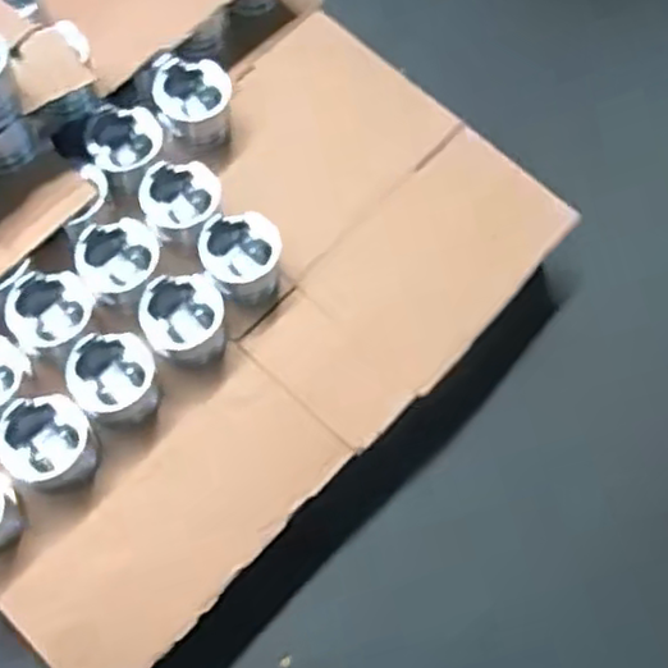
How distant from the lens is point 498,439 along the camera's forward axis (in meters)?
2.237

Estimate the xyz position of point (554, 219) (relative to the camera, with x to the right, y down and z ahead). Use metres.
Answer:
(0.354, -0.184, 1.347)

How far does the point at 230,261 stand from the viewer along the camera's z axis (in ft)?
4.057

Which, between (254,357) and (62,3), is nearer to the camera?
(254,357)

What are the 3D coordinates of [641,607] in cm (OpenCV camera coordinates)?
(73.6, 65.3, 202.3)

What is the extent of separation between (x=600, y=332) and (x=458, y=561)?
704mm

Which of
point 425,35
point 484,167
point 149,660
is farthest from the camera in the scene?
point 425,35

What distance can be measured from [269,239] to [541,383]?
4.090 ft

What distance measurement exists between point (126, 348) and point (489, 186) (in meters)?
0.628

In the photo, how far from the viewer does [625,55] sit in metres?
2.009

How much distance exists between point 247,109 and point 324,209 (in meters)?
0.233

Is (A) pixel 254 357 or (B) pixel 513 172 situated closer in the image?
(A) pixel 254 357

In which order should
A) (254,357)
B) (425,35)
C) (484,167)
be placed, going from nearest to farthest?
1. (254,357)
2. (484,167)
3. (425,35)

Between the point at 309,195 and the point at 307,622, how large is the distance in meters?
1.223

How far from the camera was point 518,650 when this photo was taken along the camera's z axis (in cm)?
201.4

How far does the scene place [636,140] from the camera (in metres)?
2.103

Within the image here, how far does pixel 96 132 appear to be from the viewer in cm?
128.5

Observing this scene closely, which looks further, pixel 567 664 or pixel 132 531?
pixel 567 664

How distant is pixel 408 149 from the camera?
4.558ft

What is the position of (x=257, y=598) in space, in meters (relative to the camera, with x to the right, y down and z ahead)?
(-0.108, 0.375, 1.201)

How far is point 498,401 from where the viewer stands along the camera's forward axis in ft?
7.464

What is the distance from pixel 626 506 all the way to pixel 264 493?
1273mm

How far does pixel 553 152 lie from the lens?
2121mm
